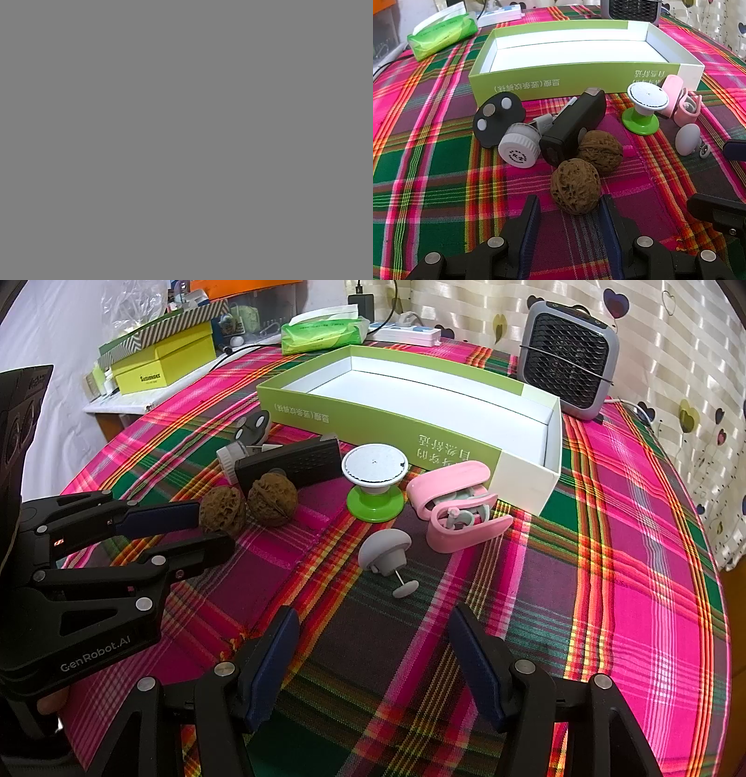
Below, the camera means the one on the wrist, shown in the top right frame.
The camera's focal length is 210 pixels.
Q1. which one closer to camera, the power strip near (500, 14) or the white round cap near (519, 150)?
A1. The white round cap.

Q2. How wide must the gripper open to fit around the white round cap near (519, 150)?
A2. About 2.6cm.

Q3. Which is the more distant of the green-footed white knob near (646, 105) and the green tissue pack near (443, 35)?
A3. The green tissue pack.

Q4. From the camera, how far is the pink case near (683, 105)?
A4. About 17.1cm.

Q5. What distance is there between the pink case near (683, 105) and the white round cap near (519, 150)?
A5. About 14.5cm.

